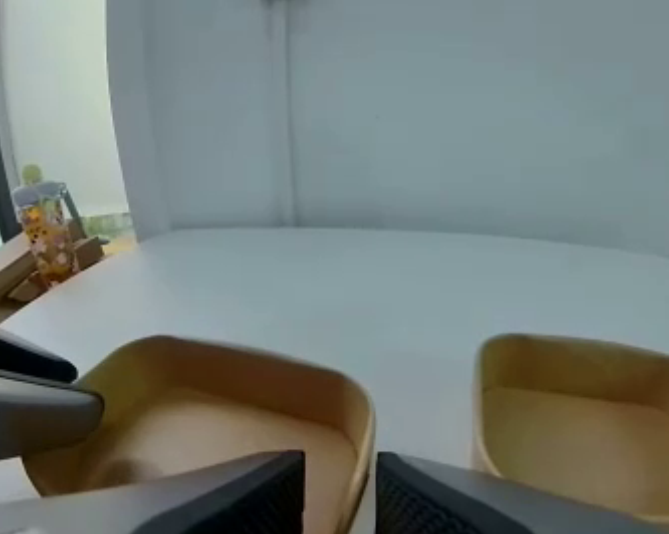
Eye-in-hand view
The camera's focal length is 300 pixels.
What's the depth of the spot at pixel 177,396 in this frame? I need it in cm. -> About 16.7 centimeters.
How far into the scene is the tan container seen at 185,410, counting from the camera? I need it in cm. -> About 15.7 centimeters from the camera.
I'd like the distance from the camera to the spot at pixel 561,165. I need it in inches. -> Depth: 21.7 inches.
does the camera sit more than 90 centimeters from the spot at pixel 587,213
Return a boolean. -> false
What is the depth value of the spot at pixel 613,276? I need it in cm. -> The spot at pixel 613,276 sits about 37.6 centimeters away.
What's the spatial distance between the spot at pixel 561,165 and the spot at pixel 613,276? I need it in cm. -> Just about 29.1 centimeters.
